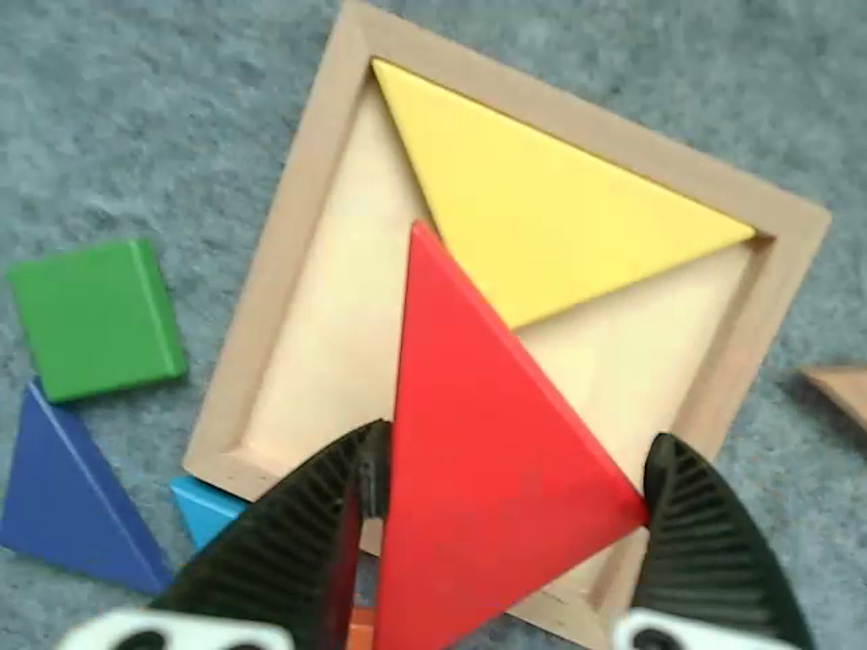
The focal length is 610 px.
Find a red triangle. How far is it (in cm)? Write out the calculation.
Position in the image: (507, 493)
Edge pixels: (393, 436), (606, 455)
Size in pixels = √((606 - 393)² + (455 - 436)²) = 214 px
Physical size ≈ 3.8 cm
Distance = focal length · physical size / size in pixels = 610 · 3.8 / 214 = 10.8 cm
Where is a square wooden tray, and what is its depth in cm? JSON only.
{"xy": [660, 355], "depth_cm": 15.3}
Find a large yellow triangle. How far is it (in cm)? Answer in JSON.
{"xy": [549, 226], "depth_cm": 14.2}
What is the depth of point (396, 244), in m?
0.15
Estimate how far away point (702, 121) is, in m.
0.15
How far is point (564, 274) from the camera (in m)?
0.14
